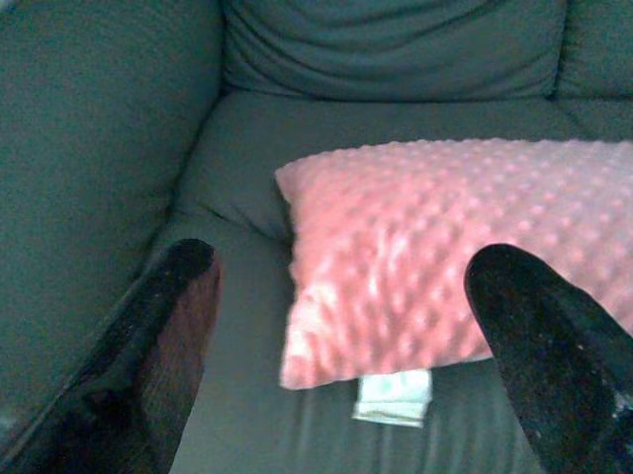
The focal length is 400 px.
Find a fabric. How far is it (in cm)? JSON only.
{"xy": [397, 49], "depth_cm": 54.4}
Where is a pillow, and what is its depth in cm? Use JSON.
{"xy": [392, 217], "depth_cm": 29.4}
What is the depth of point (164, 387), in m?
0.07
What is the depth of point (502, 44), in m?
0.57
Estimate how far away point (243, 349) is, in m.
0.32
